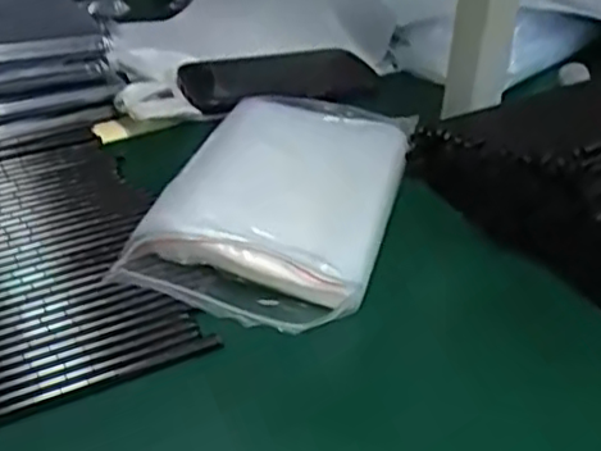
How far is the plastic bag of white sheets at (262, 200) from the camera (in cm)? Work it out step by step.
Edge pixels: (298, 97), (227, 319)
Actual size ~ 15.4 cm
Size in the image = sqrt((298 - 227)**2 + (319 - 97)**2) = 233 px
Focal length ~ 750 px
Distance from the camera = focal length * actual size / size in the image = 750 * 15.4 / 233 = 49.6 cm
